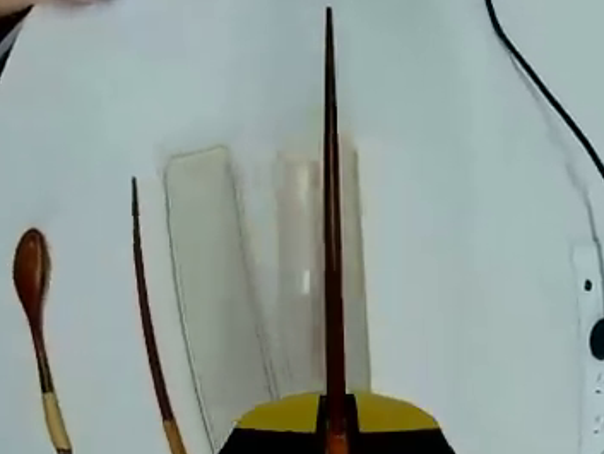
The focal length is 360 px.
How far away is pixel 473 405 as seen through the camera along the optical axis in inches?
8.66

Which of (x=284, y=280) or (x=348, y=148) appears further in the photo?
(x=348, y=148)

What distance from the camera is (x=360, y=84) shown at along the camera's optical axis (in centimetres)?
27.6

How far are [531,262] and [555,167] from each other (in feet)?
0.317

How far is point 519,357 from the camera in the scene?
0.228 m

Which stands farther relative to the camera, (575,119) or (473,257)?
(575,119)

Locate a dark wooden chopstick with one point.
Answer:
[331, 227]

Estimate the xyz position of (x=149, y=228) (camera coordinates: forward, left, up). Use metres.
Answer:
(0.246, 0.110, -0.001)

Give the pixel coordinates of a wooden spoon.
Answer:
[38,355]

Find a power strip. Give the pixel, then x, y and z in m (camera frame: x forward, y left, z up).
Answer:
(599, 398), at (0.217, -0.267, -0.156)

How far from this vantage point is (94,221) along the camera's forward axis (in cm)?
24.7

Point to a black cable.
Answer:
[553,107]

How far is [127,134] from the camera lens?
264 millimetres

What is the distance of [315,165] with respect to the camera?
257 millimetres

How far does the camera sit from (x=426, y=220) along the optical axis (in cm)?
25.1

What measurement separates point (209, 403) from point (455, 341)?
0.578 ft

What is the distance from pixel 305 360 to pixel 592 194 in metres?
0.298

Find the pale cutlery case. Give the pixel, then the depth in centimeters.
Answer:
(218,281), 23.7 centimeters

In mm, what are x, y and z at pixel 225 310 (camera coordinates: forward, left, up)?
(233, 51, -55)

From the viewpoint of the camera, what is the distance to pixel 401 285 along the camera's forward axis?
0.788 ft

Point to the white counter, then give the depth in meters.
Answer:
(481, 141), 0.267 meters

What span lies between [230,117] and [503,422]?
0.317m
